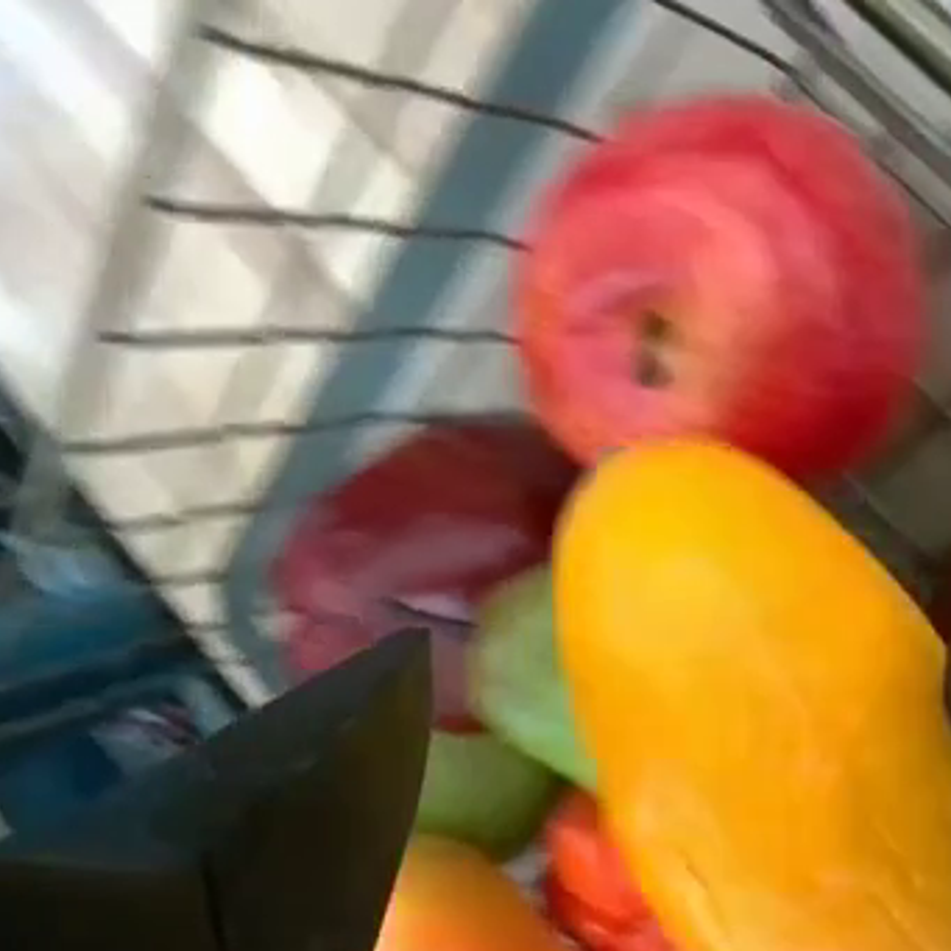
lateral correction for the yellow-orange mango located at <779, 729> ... Right
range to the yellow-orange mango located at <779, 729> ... 4in
